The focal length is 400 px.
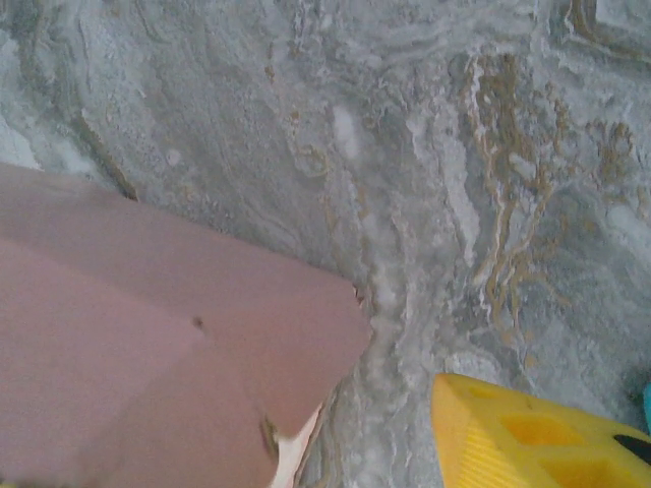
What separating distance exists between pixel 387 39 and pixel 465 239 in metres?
0.124

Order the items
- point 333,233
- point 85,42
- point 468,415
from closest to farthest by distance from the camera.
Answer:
point 468,415 < point 333,233 < point 85,42

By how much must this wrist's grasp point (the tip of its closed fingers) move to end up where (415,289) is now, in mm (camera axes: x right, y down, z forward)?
(47, -11, 121)

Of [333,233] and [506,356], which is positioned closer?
[506,356]

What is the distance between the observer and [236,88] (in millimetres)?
251

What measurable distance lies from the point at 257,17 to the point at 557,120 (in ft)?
0.617

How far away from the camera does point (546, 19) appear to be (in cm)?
20.8

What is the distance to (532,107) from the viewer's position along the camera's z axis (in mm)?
207

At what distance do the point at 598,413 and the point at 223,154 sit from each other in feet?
0.808

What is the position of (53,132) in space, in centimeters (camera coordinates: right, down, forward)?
(-19.8, -8.1, 28.5)

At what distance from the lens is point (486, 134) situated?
211 mm

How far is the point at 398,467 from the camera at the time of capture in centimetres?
20.9

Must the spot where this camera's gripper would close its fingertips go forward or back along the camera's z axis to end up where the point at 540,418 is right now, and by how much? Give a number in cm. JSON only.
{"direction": "back", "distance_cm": 2.3}

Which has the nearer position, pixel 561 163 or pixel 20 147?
pixel 561 163

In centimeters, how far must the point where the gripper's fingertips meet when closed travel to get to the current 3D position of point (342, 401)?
13.5

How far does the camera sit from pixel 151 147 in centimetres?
26.3

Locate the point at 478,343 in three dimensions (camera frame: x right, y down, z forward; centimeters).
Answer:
(7.8, 5.1, 20.4)

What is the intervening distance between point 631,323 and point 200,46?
29.3 centimetres

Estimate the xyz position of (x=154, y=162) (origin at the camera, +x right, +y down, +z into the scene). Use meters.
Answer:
(-0.114, -0.054, 0.261)

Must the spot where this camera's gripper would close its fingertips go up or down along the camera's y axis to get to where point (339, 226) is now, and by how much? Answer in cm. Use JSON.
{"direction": "up", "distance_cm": 4.6}

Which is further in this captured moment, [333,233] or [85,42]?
[85,42]

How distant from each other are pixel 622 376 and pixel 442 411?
15.7 cm

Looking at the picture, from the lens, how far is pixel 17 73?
0.976 ft

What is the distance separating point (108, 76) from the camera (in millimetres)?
276

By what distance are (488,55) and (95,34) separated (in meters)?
0.268

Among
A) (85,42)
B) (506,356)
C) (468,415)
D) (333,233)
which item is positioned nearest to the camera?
(468,415)

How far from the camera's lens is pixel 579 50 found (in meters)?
0.203
